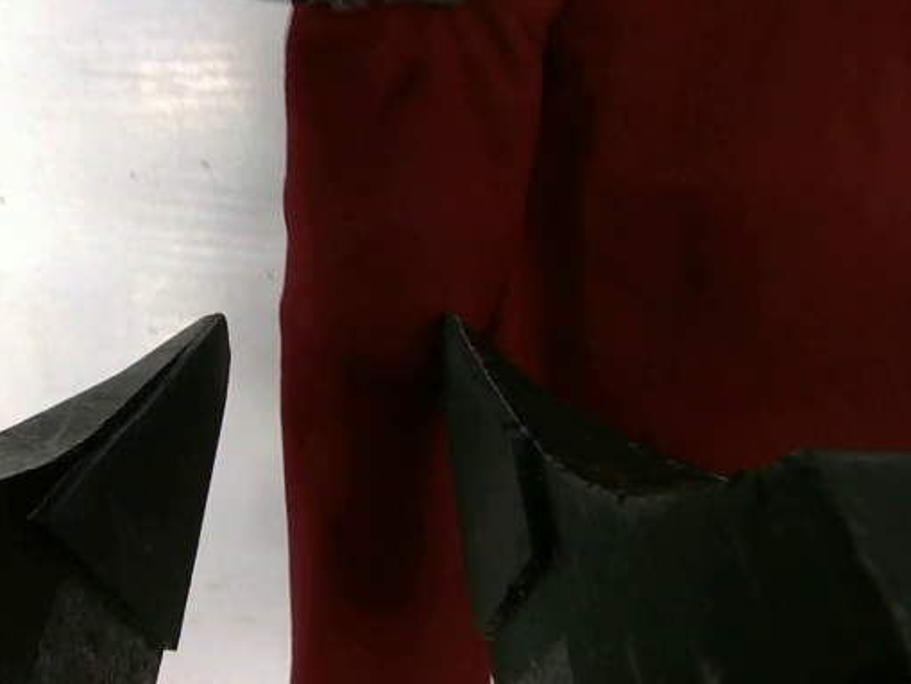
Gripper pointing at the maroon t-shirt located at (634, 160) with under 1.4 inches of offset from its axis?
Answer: no
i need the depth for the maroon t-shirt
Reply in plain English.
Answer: Around 7 inches.
